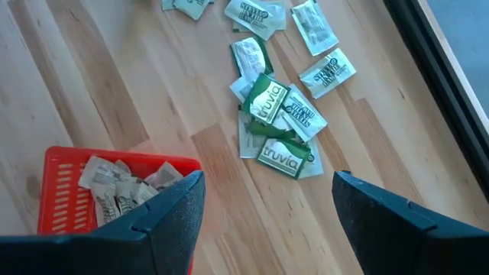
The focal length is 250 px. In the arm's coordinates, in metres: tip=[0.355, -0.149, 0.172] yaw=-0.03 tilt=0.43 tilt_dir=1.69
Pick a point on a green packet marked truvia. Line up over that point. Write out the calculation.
Green packet marked truvia: pixel (284, 155)
Going straight down, the gripper lands at: (267, 164)
Gap right in the image ≈ 0.020 m
Gap up in the image ≈ 0.011 m
Image right, in the arm's axes = (cos(yaw), sin(yaw)) = (cos(-0.03), sin(-0.03)) = (1.000, -0.030)
Image up, in the arm's axes = (-sin(yaw), cos(yaw)) = (0.030, 1.000)
Move = gap right · image right + gap up · image up = 0.020 · (1.000, -0.030) + 0.011 · (0.030, 1.000) = (0.020, 0.010) m
New position = tip + move = (0.355, -0.149) + (0.020, 0.010) = (0.375, -0.139) m
Distance to move = √(0.020² + 0.010²) = 0.022 m
Lined up before moving (within 0.02 m)? 0.022 ≥ 0.02, so no
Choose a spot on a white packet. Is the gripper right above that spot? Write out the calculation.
White packet: pixel (333, 69)
Going straight down, the gripper lands at: (267, 164)
Gap right in the image ≈ 0.076 m
Gap up in the image ≈ 0.109 m
Image right, in the arm's axes = (cos(yaw), sin(yaw)) = (cos(-0.03), sin(-0.03)) = (1.000, -0.030)
Image up, in the arm's axes = (-sin(yaw), cos(yaw)) = (0.030, 1.000)
Move = gap right · image right + gap up · image up = 0.076 · (1.000, -0.030) + 0.109 · (0.030, 1.000) = (0.079, 0.107) m
New position = tip + move = (0.355, -0.149) + (0.079, 0.107) = (0.434, -0.042) m
Distance to move = √(0.079² + 0.107²) = 0.133 m
Lined up (within 0.02 m)? 0.133 ≥ 0.02, so no
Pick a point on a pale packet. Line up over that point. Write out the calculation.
Pale packet: pixel (304, 118)
Going straight down, the gripper lands at: (267, 164)
Gap right in the image ≈ 0.042 m
Gap up in the image ≈ 0.053 m
Image right, in the arm's axes = (cos(yaw), sin(yaw)) = (cos(-0.03), sin(-0.03)) = (1.000, -0.030)
Image up, in the arm's axes = (-sin(yaw), cos(yaw)) = (0.030, 1.000)
Move = gap right · image right + gap up · image up = 0.042 · (1.000, -0.030) + 0.053 · (0.030, 1.000) = (0.044, 0.052) m
New position = tip + move = (0.355, -0.149) + (0.044, 0.052) = (0.399, -0.097) m
Distance to move = √(0.044² + 0.052²) = 0.068 m
Lined up before moving (within 0.02 m)? 0.068 ≥ 0.02, so no
